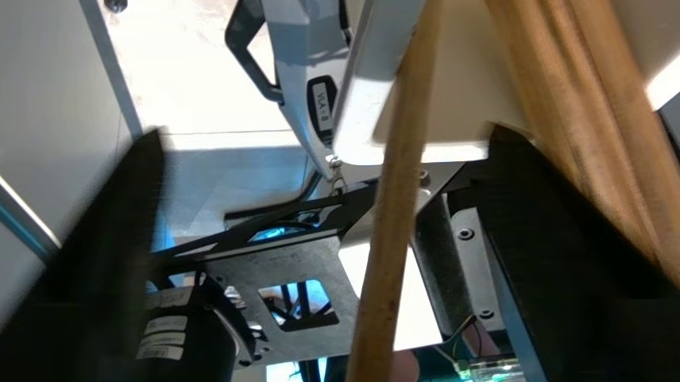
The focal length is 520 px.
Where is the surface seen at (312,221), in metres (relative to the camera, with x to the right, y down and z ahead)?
(-0.022, 0.022, 0.382)

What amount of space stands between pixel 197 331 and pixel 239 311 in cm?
4.1

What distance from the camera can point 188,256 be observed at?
1.322 ft

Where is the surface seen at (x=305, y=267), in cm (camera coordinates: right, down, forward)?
(-2.7, 5.7, 38.9)

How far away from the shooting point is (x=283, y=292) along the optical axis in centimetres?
41.1

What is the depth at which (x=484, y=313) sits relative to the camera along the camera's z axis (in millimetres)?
405

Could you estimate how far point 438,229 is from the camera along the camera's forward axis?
360 mm

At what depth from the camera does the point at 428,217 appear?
1.171 feet

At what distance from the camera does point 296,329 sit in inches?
17.03

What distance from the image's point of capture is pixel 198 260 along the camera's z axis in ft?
1.301

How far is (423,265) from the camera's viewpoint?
372mm

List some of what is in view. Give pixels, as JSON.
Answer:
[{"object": "chopsticks", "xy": [392, 229]}]

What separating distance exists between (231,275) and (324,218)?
0.089 meters
